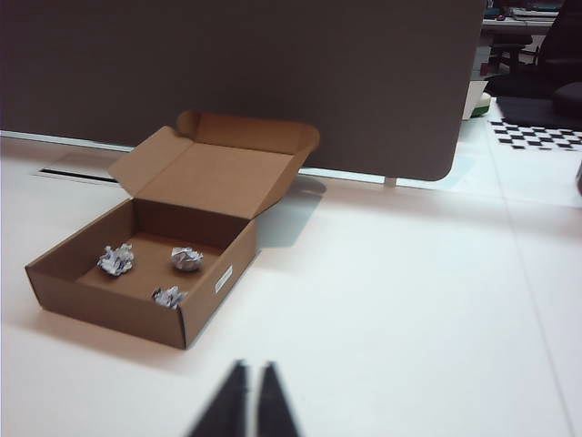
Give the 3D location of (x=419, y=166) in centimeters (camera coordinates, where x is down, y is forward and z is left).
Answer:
(-9.3, 75.3, -22.4)

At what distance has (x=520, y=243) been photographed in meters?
0.632

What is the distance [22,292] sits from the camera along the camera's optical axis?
1.725 ft

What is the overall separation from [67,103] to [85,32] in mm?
174

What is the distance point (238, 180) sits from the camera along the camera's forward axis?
0.647 metres

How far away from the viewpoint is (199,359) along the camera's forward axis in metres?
0.438

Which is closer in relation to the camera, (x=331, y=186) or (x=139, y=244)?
(x=139, y=244)

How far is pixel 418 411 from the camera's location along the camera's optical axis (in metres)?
0.390

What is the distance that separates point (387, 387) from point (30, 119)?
0.969 meters

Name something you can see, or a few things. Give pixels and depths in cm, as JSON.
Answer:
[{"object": "small white label", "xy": [223, 279], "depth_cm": 50.1}, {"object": "paper box", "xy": [101, 305], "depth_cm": 45.5}]

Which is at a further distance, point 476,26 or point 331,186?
point 331,186

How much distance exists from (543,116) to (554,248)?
0.664m

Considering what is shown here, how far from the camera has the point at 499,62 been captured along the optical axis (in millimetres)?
3358

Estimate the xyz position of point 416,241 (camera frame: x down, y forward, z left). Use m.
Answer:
(0.037, 0.632, -0.183)

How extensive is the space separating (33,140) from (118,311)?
2.427ft

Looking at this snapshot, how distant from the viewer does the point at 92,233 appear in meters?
0.558

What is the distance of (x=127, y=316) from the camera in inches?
17.67

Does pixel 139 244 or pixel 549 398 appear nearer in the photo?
pixel 549 398
